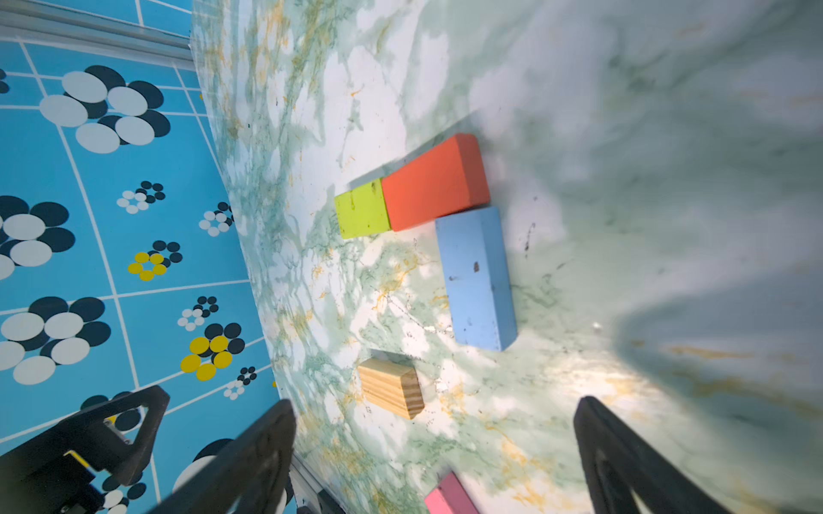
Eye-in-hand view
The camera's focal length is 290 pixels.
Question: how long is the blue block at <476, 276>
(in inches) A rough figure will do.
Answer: Roughly 2 inches.

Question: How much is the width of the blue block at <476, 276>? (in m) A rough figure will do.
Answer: Roughly 0.03 meters.

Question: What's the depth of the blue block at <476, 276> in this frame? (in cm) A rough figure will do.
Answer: It's 13 centimeters away.

